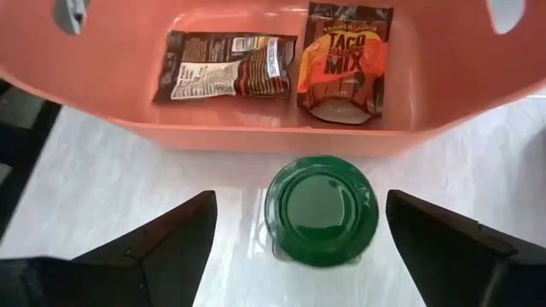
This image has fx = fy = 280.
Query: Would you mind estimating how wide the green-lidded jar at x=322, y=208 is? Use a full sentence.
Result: The green-lidded jar at x=322, y=208 is approximately 1.7 in in width.
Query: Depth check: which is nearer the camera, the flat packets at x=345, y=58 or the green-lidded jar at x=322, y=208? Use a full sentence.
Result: The nearer to the camera, of the flat packets at x=345, y=58 and the green-lidded jar at x=322, y=208, is the green-lidded jar.
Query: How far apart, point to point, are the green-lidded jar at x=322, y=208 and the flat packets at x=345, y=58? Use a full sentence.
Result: The straight-line distance between the green-lidded jar at x=322, y=208 and the flat packets at x=345, y=58 is 6.8 in.
